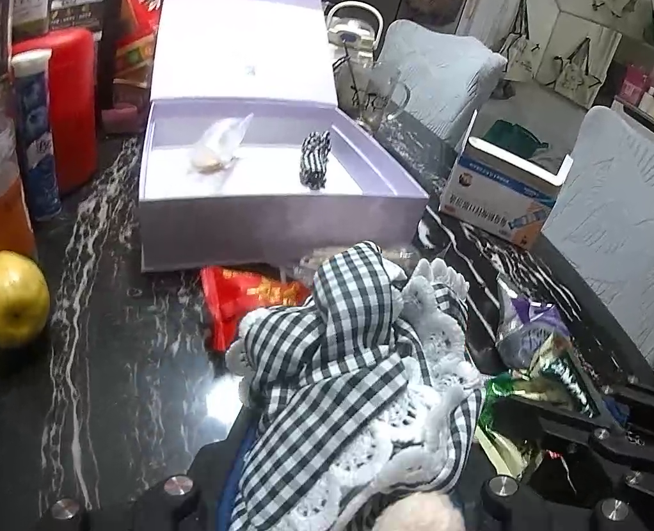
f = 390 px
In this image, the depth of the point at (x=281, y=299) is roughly 9 inches.
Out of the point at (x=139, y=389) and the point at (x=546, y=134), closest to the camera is the point at (x=139, y=389).
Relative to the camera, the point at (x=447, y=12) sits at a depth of 73 inches.
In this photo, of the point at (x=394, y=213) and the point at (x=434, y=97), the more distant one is the point at (x=434, y=97).
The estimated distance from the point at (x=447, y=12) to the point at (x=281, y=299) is 92 inches.
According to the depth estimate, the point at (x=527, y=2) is 65 inches from the camera.
